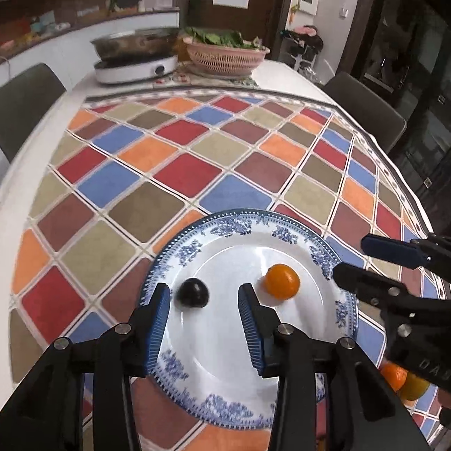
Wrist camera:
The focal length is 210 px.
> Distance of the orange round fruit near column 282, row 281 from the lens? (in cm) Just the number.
17.8
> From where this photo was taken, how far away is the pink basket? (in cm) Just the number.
39.8
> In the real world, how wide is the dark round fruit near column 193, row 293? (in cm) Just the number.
2.8
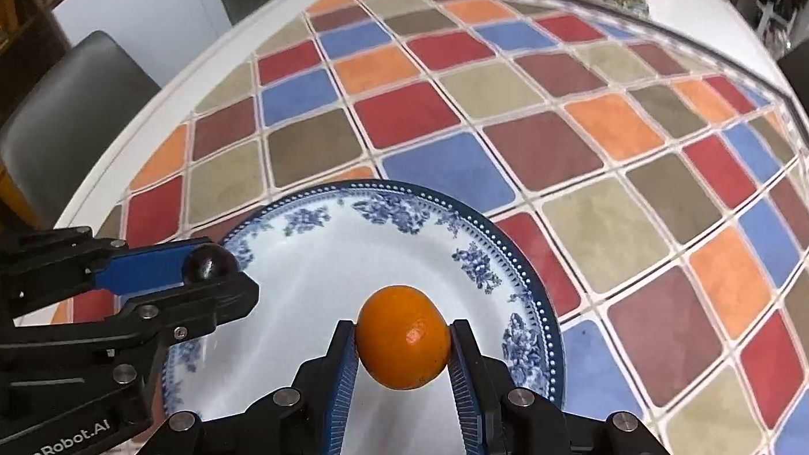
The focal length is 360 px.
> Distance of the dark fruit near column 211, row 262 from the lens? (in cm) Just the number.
13.8
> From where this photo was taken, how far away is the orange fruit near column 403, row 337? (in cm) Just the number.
10.5
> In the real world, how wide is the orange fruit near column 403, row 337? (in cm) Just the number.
3.0
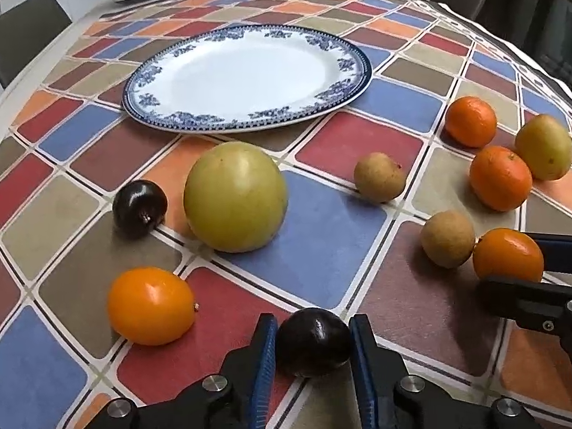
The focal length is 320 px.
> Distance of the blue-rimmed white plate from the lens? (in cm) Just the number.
22.7
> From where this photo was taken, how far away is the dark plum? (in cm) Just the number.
10.4
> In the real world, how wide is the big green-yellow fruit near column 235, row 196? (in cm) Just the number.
4.6
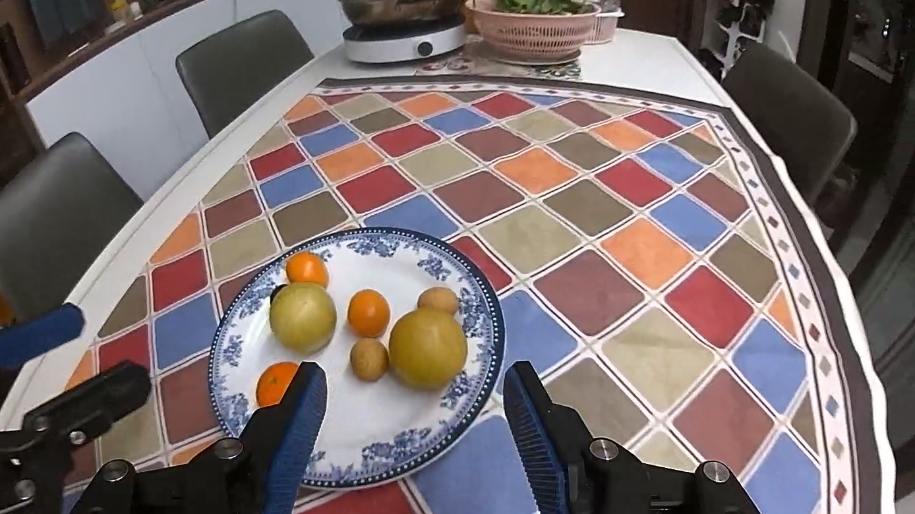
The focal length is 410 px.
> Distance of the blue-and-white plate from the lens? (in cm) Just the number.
21.6
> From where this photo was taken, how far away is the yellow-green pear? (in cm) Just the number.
23.2
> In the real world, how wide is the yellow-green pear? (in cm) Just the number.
4.8
